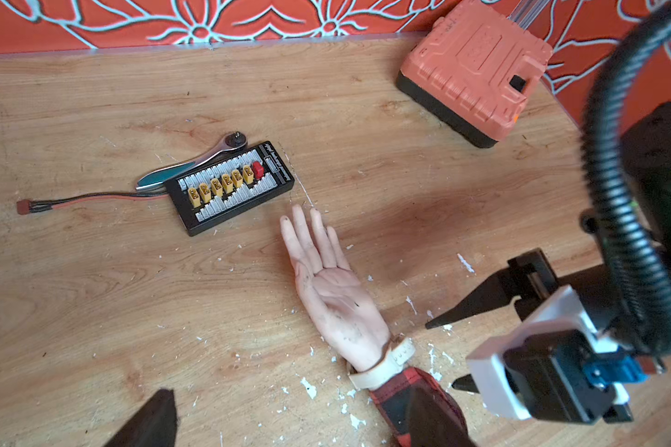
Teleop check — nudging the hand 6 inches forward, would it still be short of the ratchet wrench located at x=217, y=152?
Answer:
yep
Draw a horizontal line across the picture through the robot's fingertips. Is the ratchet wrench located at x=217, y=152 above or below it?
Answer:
above
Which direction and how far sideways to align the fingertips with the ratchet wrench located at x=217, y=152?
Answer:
left by 3.8 inches
